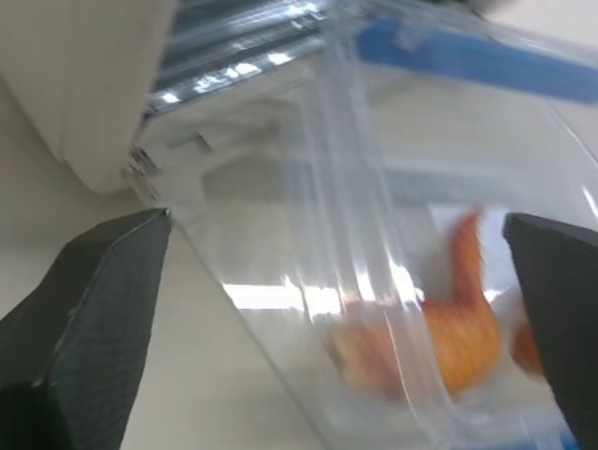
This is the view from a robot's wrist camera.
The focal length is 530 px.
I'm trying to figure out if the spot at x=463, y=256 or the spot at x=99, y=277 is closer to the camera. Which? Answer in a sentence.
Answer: It looks like the spot at x=99, y=277 is nearer.
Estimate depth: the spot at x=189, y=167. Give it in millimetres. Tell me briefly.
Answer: Close to 204 millimeters.
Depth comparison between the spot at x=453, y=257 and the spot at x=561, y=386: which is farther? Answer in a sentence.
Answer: My answer is the spot at x=453, y=257.
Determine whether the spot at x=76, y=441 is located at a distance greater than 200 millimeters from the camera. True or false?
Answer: false
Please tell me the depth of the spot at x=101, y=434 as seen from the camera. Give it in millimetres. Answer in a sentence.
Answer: I'd estimate 68 millimeters.
